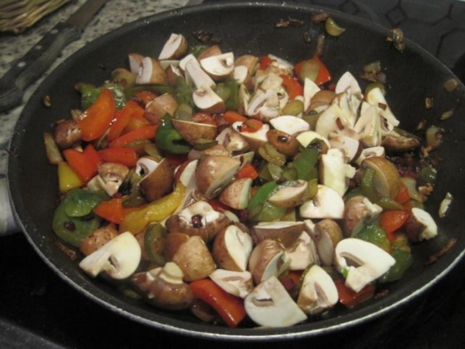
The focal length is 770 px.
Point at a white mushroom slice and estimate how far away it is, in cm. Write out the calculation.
Position in the image: (272, 305)
Endpoints: (248, 294), (304, 320)
Apparent size = √((304 − 248)² + (320 − 294)²) = 62 px
Actual size ≈ 3.5 cm
Distance = focal length × actual size ÷ apparent size = 770 × 3.5 ÷ 62 = 43.5 cm
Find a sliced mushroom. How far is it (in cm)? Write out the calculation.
Position in the image: (198, 221)
Endpoints: (165, 222), (229, 220)
Apparent size = √((229 − 165)² + (222 − 220)²) = 64 px
Actual size ≈ 4.0 cm
Distance = focal length × actual size ÷ apparent size = 770 × 4.0 ÷ 64 = 48.1 cm
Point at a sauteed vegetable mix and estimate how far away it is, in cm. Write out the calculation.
Position in the image: (239, 184)
Endpoints: (49, 159), (421, 204)
Apparent size = √((421 − 49)² + (204 − 159)²) = 375 px
Actual size ≈ 24.7 cm
Distance = focal length × actual size ÷ apparent size = 770 × 24.7 ÷ 375 = 50.7 cm
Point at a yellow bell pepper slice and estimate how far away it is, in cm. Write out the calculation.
Position in the image: (153, 211)
Endpoints: (120, 231), (185, 191)
Apparent size = √((185 − 120)² + (231 − 191)²) = 76 px
Actual size ≈ 4.9 cm
Distance = focal length × actual size ÷ apparent size = 770 × 4.9 ÷ 76 = 49.6 cm
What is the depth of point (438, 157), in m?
0.538
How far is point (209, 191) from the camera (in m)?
0.493
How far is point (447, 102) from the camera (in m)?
0.543
